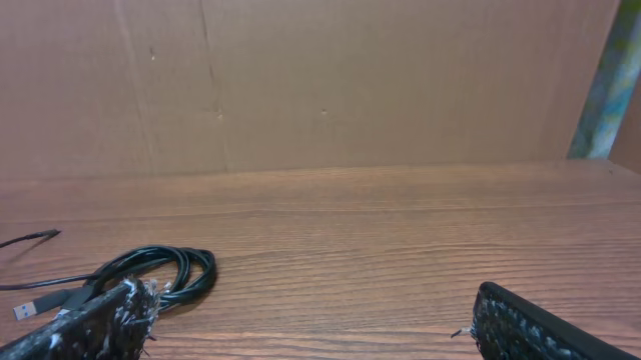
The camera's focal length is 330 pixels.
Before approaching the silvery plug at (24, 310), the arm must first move 304mm to the left and 192mm down.
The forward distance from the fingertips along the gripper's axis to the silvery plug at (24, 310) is 172mm.
